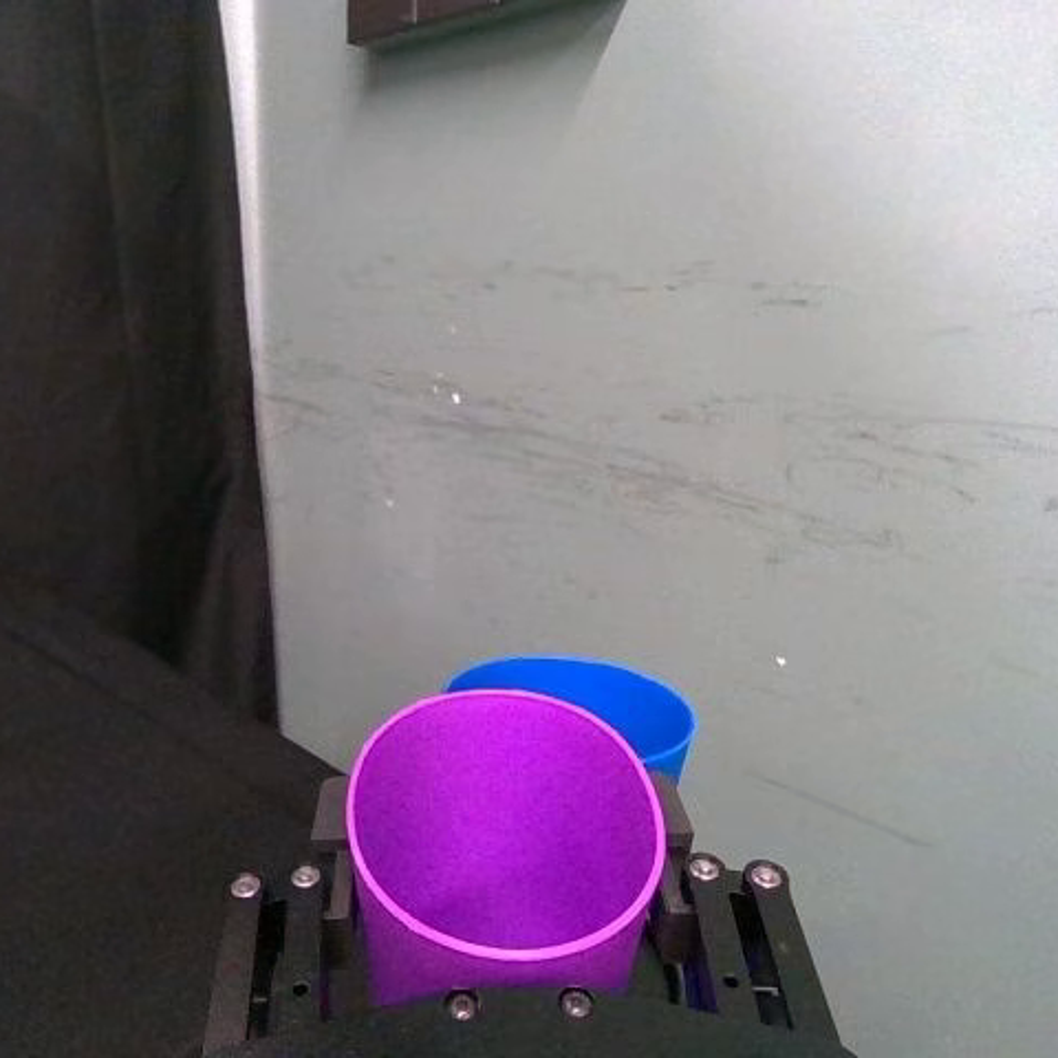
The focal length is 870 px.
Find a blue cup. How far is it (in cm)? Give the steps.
Location: (646, 710)
Edge pixels: (491, 661), (690, 738)
Size in the image = √((690 − 491)² + (738 − 661)²) = 213 px
Actual size ≈ 5.9 cm
Depth = focal length × actual size ÷ size in the image = 870 × 5.9 ÷ 213 = 24.1 cm
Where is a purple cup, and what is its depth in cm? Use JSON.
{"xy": [501, 792], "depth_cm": 15.8}
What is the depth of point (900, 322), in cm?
50.0
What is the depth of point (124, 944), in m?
0.37
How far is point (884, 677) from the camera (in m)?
0.54
